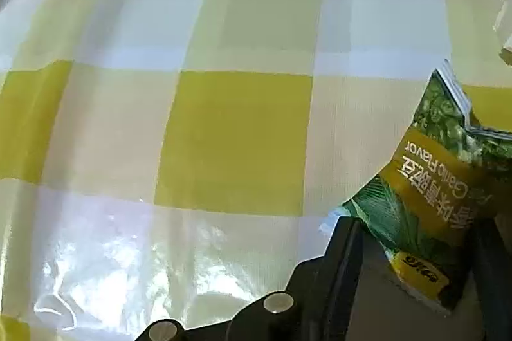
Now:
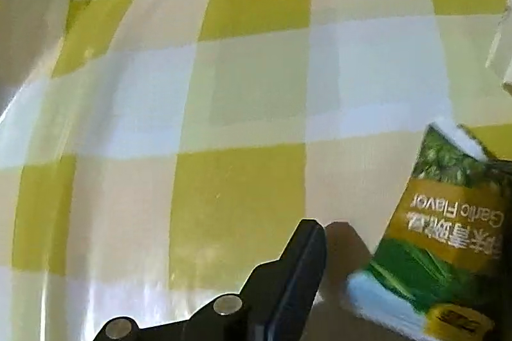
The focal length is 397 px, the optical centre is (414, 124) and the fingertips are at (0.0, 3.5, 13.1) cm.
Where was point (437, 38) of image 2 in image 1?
[443, 4]
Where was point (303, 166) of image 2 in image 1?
[308, 97]
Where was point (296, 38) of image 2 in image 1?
out of view
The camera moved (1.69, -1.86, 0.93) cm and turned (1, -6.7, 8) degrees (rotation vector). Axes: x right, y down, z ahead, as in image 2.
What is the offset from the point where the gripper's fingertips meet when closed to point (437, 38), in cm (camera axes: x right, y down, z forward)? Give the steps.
Same point in image 1: (443, 4)
Lens distortion: small
Corrected for the turn = (443, 4) rotated by (-1, 6.7, -8) degrees = (473, 4)
Disparity in x = 473 - 437 = 36 px
Pixels from centre = 473 - 414 = 59 px
Depth = (focal length * move right - pixels from centre * move ahead) / disparity = (397 * 1.69 - 59 * 0.93) / 36 = (670.93 - 54.87) / 36 = 616.06 / 36 = 17.1 cm
Right of the camera = (x - centre x) * depth / focal length = (437 - 414) * 17.1 / 397 = 1.0 cm
Down from the camera = (y - centre y) * depth / focal length = (38 - 124) * 17.1 / 397 = -3.7 cm
Offset = (right, down, depth) - fingertips = (1.0, -3.7, 17.1) - (0.0, 3.5, 13.1) = (1.0, -7.2, 4.0) cm
Between the fingers? no
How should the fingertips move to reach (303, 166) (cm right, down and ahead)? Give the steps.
Same point in image 1: (308, 97)
Lens distortion: small
Corrected for the turn = (308, 97) rotated by (-1, 6.7, -8) degrees = (354, 116)
Disparity in x = 354 - 303 = 51 px
Pixels from centre = 354 - 414 = -60 px
Depth = (focal length * move right - pixels from centre * move ahead) / disparity = (397 * 1.69 - (-60) * 0.93) / 51 = (670.93 - (-55.8)) / 51 = 726.73 / 51 = 14.2 cm
Right of the camera = (x - centre x) * depth / focal length = (303 - 414) * 14.2 / 397 = -4.0 cm
Down from the camera = (y - centre y) * depth / focal length = (166 - 124) * 14.2 / 397 = 1.5 cm
Offset = (right, down, depth) - fingertips = (-4.0, 1.5, 14.2) - (0.0, 3.5, 13.1) = (-4.0, -2.0, 1.1) cm
Between the fingers? no
